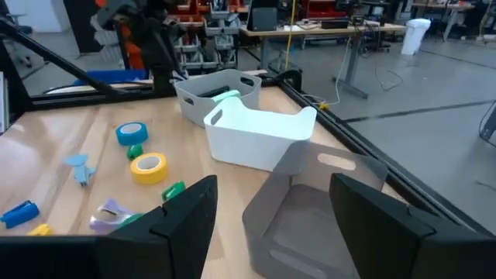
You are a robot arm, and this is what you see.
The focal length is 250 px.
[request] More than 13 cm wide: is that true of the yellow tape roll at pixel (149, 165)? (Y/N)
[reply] N
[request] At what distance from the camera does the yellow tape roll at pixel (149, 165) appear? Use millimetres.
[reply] It's 461 mm away.
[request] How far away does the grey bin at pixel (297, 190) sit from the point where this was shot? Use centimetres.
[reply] About 41.6 cm from the camera.
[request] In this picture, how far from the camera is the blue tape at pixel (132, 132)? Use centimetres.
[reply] Looks like 54.6 cm.
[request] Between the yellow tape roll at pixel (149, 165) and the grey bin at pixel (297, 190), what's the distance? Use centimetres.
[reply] Looks like 27.0 cm.
